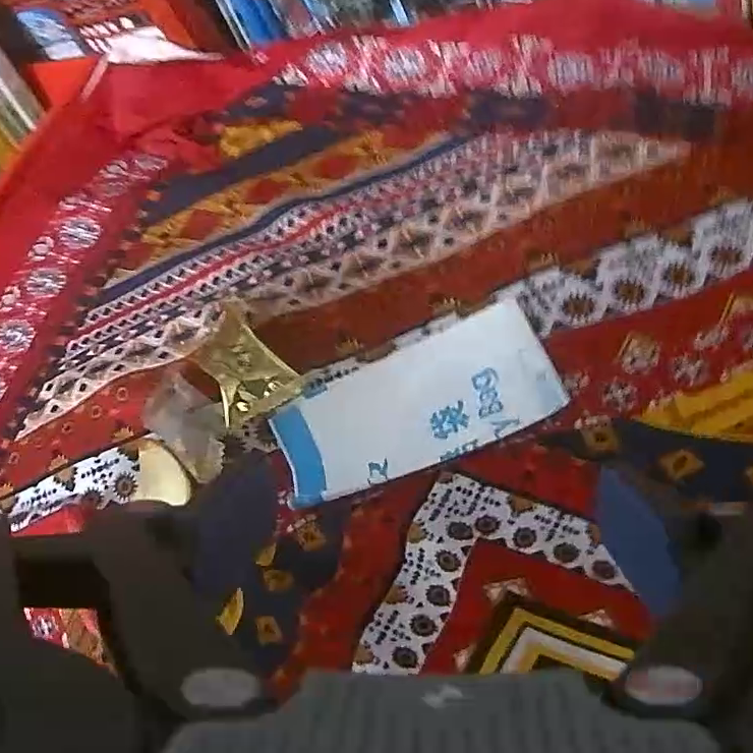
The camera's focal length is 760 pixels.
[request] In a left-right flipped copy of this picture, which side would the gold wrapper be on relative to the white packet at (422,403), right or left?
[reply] Right.
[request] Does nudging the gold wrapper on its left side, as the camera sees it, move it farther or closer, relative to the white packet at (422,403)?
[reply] Closer.
